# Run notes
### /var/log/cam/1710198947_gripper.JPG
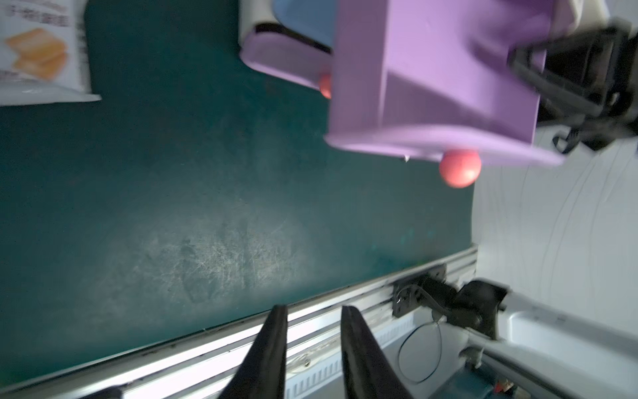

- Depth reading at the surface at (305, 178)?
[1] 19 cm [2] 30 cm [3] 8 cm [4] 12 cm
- [2] 30 cm
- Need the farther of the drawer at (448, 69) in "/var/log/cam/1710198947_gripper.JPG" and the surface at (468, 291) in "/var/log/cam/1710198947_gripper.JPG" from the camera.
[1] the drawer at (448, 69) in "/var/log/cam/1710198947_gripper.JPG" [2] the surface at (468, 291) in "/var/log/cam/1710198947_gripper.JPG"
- [2] the surface at (468, 291) in "/var/log/cam/1710198947_gripper.JPG"
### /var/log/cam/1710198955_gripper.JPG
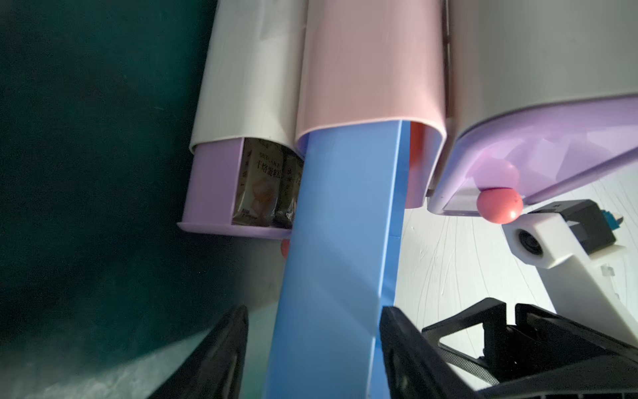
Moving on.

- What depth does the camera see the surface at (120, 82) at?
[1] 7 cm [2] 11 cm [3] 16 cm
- [2] 11 cm
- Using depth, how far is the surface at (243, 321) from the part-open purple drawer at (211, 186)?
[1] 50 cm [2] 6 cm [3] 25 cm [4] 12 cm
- [2] 6 cm
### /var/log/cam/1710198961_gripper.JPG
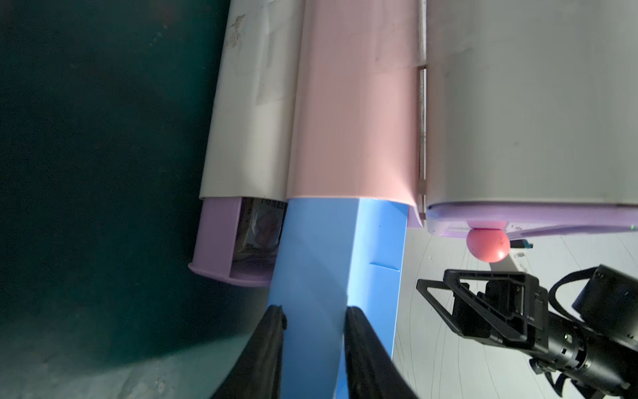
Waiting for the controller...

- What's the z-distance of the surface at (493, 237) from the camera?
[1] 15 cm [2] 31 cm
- [1] 15 cm
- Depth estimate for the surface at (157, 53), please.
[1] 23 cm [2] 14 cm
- [2] 14 cm
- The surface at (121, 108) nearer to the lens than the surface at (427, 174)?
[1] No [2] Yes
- [1] No
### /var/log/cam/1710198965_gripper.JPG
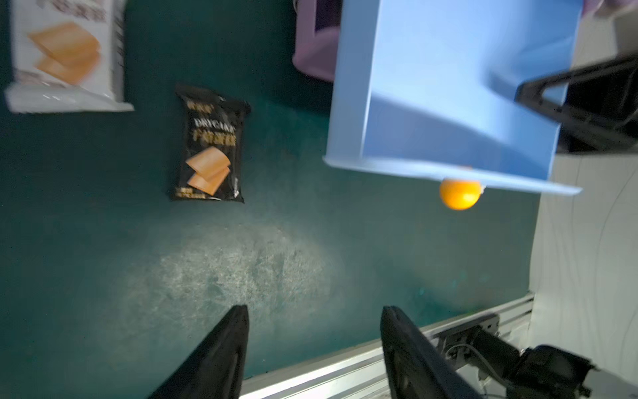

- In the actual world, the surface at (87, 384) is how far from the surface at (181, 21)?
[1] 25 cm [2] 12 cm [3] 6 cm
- [1] 25 cm
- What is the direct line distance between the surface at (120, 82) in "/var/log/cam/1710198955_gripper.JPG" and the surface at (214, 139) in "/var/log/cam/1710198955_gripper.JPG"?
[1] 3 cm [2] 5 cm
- [2] 5 cm
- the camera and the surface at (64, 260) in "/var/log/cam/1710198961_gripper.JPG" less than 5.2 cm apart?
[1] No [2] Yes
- [1] No
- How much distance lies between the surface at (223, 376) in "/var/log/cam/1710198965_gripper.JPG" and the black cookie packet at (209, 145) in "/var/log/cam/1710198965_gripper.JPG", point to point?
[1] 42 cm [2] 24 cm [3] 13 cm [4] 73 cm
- [3] 13 cm
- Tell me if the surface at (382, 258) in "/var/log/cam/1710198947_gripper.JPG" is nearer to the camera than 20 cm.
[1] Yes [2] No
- [2] No
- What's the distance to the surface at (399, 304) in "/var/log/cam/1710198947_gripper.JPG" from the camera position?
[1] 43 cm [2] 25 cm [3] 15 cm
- [1] 43 cm
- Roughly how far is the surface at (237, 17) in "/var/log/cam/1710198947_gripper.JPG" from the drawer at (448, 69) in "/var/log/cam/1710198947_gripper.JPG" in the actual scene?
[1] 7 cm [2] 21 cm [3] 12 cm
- [2] 21 cm
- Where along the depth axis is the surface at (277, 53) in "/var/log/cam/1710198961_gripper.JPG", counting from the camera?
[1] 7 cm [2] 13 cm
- [2] 13 cm
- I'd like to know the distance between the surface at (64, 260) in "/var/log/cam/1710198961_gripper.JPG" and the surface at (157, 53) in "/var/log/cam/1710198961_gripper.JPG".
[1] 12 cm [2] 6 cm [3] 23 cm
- [1] 12 cm
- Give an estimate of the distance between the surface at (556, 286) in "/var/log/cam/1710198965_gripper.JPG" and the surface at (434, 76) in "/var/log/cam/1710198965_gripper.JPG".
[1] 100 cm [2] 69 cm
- [2] 69 cm
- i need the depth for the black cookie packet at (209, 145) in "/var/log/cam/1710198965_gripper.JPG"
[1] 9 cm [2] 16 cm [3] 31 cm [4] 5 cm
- [2] 16 cm
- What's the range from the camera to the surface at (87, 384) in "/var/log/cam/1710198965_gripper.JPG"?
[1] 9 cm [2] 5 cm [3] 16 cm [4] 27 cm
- [3] 16 cm
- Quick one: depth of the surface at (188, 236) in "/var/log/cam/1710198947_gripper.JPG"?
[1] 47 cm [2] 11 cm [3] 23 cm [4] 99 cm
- [3] 23 cm
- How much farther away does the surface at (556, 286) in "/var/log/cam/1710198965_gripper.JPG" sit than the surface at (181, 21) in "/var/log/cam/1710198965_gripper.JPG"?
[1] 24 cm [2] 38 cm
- [2] 38 cm
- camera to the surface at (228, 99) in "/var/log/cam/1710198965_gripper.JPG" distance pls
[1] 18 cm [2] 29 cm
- [1] 18 cm
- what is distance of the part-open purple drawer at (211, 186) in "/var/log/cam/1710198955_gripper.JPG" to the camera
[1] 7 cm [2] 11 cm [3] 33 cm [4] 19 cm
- [2] 11 cm
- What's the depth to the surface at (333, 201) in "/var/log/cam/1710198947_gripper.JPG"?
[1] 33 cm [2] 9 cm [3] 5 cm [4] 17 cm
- [1] 33 cm
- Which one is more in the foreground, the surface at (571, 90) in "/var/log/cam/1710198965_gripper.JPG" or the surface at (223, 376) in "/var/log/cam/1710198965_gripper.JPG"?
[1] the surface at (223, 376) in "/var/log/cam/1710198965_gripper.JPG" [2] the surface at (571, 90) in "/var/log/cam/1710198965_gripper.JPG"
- [1] the surface at (223, 376) in "/var/log/cam/1710198965_gripper.JPG"
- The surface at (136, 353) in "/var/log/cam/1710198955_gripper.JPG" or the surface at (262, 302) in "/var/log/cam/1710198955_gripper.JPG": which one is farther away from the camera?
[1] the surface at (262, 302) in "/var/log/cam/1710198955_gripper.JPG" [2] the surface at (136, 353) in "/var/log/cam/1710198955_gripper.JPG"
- [1] the surface at (262, 302) in "/var/log/cam/1710198955_gripper.JPG"
